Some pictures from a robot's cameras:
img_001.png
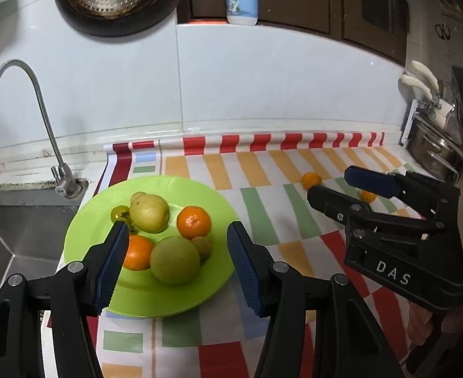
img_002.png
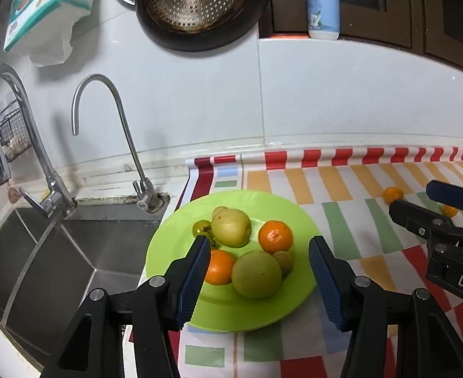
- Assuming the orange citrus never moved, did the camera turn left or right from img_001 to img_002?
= left
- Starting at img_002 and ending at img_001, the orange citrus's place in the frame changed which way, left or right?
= left
